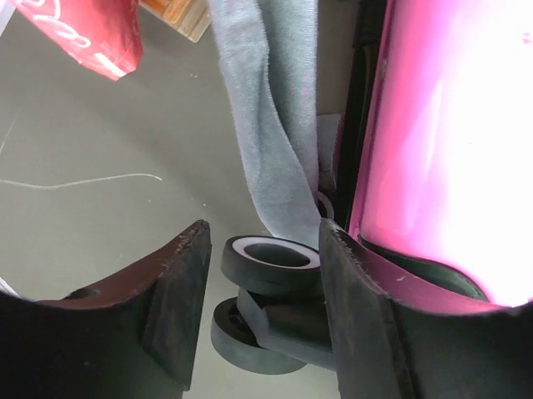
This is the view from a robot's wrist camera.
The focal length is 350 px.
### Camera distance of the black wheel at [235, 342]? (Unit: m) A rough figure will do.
0.15m

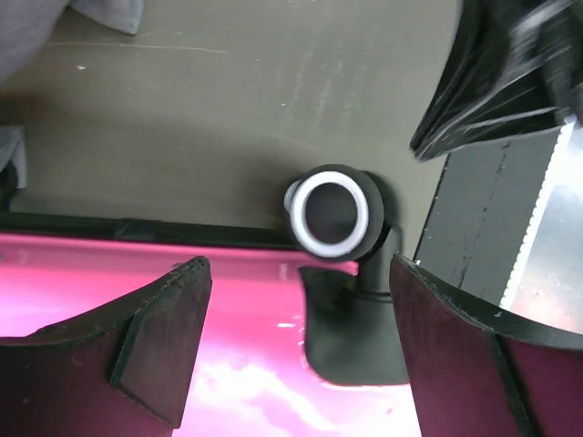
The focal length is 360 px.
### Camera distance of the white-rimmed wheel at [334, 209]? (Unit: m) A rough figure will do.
0.19m

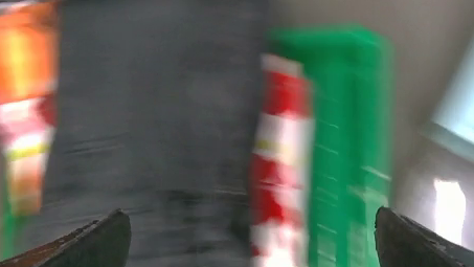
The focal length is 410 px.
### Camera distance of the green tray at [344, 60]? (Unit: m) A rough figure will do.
0.37m

